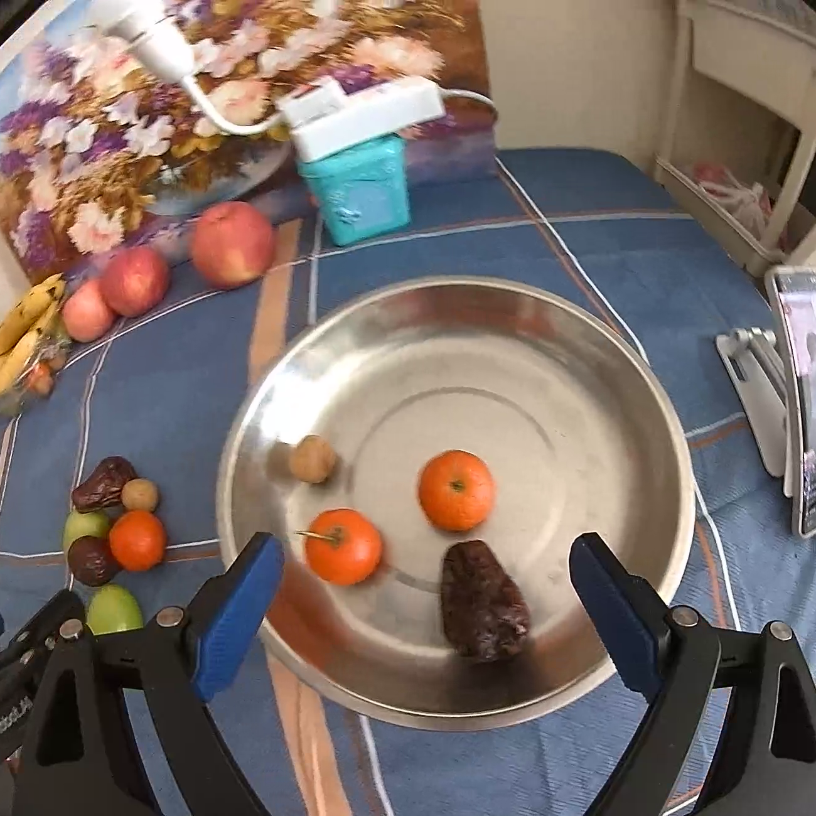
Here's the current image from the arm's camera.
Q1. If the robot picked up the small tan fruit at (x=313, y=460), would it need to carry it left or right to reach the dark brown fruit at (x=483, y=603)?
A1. right

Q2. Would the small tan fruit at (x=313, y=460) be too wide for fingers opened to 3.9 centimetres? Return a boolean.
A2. False

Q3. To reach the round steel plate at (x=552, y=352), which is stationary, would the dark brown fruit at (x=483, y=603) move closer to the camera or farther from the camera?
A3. farther

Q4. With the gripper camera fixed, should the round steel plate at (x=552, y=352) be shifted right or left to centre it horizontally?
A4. left

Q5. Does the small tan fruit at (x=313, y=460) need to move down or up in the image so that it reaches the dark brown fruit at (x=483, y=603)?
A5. down

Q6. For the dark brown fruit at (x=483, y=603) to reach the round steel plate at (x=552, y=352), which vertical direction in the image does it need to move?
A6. up

